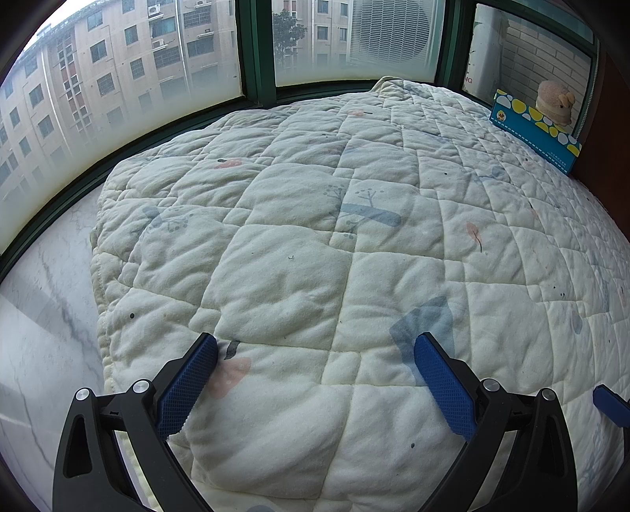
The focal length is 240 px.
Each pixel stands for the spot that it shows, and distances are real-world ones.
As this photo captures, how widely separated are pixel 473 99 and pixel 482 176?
590 mm

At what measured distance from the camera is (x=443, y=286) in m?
0.126

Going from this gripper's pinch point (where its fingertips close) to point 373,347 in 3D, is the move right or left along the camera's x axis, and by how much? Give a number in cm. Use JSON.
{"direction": "right", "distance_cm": 2.8}

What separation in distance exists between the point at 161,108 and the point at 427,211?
1.253 ft

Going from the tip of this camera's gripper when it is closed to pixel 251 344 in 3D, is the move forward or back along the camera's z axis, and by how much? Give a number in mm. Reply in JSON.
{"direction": "back", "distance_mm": 23}

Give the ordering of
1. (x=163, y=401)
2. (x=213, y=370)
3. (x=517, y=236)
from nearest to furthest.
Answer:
(x=163, y=401) → (x=213, y=370) → (x=517, y=236)

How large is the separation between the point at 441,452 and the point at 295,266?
12.1 cm

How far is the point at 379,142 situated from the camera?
233 mm

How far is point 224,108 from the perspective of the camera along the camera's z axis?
0.302m

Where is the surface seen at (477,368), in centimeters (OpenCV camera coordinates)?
(8.4, 5.1, 9.7)

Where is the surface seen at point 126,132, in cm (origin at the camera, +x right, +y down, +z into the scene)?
(-28.1, -20.4, 23.8)

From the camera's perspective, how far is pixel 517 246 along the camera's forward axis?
146mm

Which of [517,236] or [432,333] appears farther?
[517,236]

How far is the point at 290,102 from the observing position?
1.084ft

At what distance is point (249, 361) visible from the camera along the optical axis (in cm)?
10.2

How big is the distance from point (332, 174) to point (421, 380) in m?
0.163

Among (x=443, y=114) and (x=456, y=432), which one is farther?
(x=443, y=114)

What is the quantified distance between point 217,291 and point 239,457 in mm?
85

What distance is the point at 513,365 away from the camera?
9.4 centimetres

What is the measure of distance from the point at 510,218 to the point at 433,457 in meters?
0.205

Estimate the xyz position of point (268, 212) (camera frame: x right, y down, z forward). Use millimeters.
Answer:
(-31, -38, 160)

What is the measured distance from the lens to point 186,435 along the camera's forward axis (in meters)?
0.077

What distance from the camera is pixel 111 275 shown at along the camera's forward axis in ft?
0.423

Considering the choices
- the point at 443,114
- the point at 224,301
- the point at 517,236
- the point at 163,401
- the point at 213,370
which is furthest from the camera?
the point at 443,114

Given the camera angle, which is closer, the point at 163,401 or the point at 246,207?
the point at 163,401

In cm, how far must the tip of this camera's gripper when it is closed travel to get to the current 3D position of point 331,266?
3.8

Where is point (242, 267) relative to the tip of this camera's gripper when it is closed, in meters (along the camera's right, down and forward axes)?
(-0.040, -0.035, 0.002)
